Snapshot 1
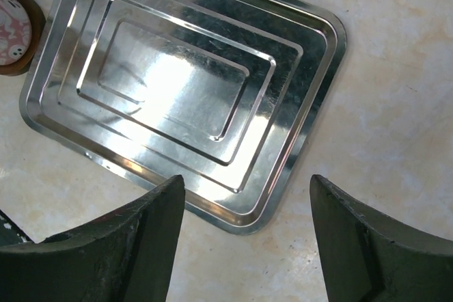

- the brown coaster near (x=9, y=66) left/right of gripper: left
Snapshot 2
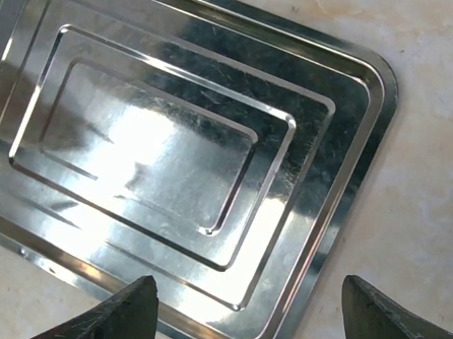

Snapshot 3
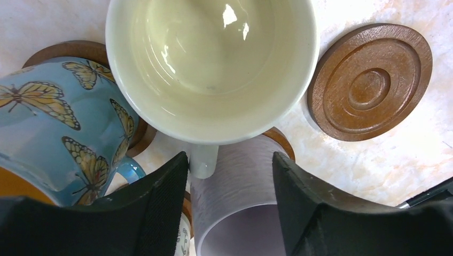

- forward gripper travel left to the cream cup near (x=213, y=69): 7.1 cm
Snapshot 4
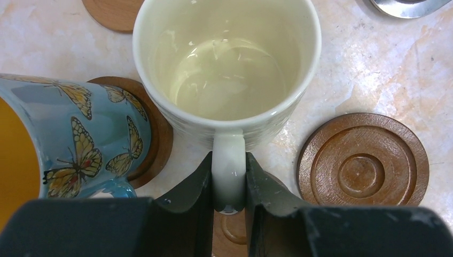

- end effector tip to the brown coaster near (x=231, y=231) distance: 10.7 cm
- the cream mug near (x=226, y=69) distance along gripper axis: 6.7 cm
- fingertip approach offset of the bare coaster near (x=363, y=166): 2.4 cm
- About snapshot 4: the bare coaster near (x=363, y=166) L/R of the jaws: right
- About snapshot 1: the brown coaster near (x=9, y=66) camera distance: 37.3 cm
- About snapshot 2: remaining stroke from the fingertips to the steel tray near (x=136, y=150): 19.7 cm
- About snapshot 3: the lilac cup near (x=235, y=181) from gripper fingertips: 2.5 cm
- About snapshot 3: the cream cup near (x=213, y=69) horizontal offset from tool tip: 1.3 cm left
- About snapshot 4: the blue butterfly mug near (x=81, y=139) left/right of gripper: left
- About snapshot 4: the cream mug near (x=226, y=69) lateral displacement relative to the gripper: 0.3 cm left
